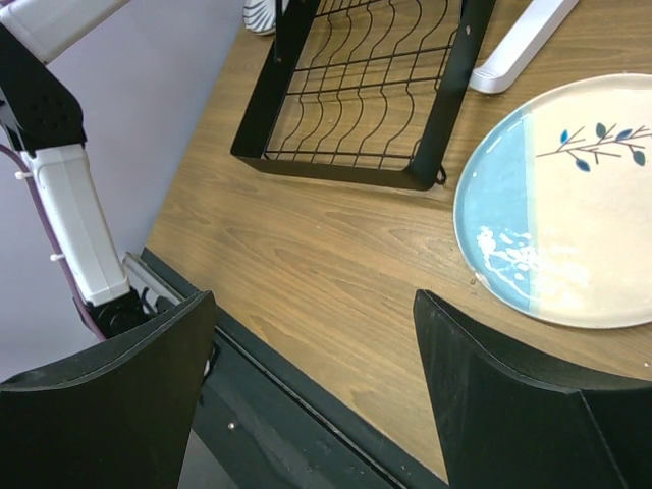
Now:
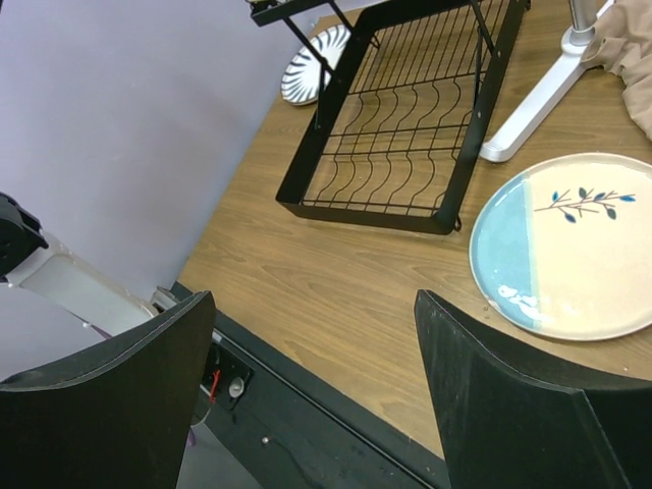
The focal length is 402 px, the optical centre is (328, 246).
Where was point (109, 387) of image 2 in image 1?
on the gripper
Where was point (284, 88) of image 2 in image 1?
[248, 14]
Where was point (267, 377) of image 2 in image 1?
[233, 355]
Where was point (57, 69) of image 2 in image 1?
out of view
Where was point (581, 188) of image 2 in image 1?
[599, 125]
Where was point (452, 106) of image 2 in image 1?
[437, 23]
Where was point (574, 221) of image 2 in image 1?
[587, 169]
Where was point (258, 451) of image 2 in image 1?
[224, 437]
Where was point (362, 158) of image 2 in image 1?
[330, 96]
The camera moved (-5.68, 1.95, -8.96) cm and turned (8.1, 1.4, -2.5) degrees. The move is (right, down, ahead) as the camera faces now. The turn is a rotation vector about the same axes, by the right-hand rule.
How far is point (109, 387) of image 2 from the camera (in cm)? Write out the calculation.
Match in image 1: it moves with the camera, so can't triangulate
Depth ≈ 7.8 cm
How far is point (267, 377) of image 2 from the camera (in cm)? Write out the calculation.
Match in image 1: (233, 355)
Lens distortion: small
Corrected for the turn = (233, 355) rotated by (-8.1, -1.4, 2.5) degrees = (211, 415)
Parallax in x = 211 − 267 = -56 px
Pixels from centre = 211 − 328 = -117 px
Depth = (focal length × move right − pixels from centre × move ahead) ÷ parallax = (402 × (-5.68) − (-117) × (-8.96)) ÷ (-56) = (-2283.36 − 1048.32) ÷ (-56) = -3331.68 ÷ (-56) = 59.5 cm
